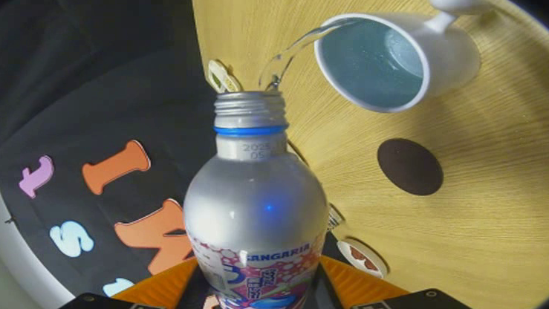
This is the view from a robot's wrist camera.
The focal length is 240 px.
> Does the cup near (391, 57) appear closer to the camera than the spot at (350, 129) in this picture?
Yes.
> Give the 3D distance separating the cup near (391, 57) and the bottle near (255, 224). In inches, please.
~5.9 in.
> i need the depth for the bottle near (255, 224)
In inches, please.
~3.1 in.
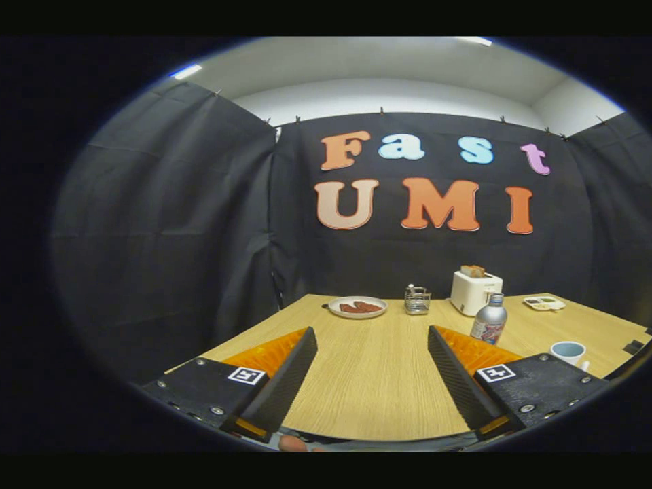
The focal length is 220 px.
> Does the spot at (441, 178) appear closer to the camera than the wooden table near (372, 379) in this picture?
No.
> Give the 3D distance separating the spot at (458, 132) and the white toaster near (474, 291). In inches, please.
~30.2 in.
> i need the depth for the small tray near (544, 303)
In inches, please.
~18.9 in.
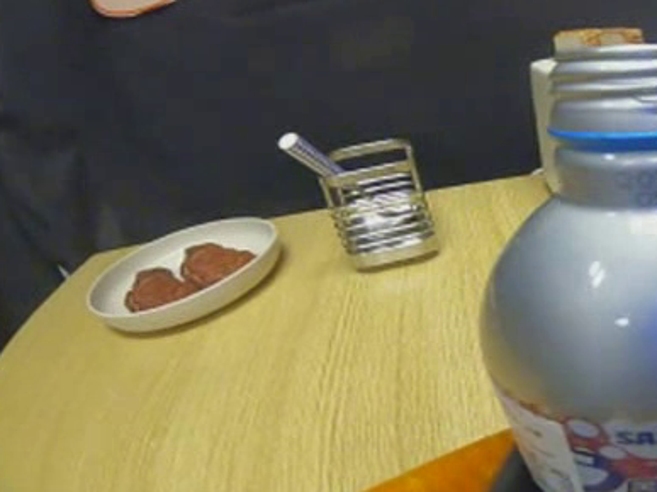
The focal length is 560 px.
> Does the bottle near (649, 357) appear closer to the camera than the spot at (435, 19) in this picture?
Yes.
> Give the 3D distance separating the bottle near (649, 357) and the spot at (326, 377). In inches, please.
~9.2 in.
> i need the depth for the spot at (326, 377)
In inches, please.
~11.3 in.
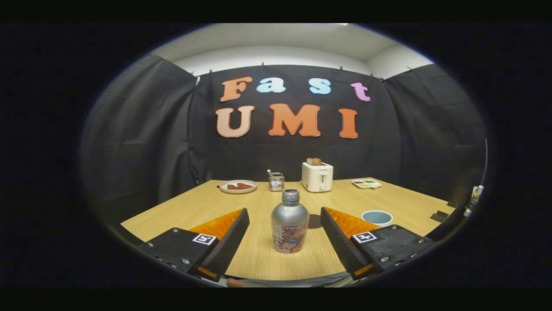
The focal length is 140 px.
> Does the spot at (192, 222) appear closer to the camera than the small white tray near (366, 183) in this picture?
Yes.
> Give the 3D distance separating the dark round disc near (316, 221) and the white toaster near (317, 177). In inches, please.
~10.7 in.
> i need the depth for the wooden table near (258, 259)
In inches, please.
~8.0 in.
